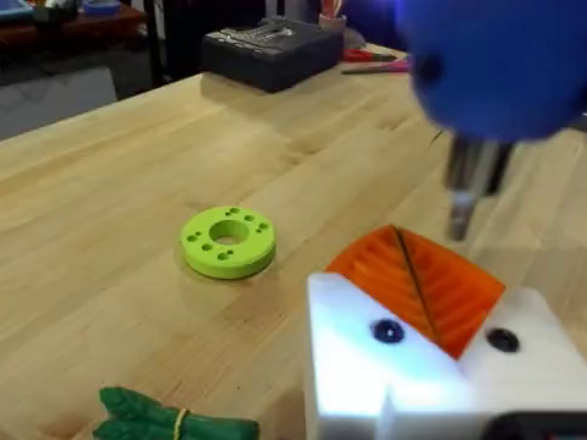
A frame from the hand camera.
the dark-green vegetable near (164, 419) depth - 268 millimeters
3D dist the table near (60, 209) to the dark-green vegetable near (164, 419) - 285 millimeters
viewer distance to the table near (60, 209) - 460 millimeters
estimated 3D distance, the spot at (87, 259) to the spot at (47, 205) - 106 millimeters
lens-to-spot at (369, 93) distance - 772 millimeters
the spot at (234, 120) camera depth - 654 millimeters
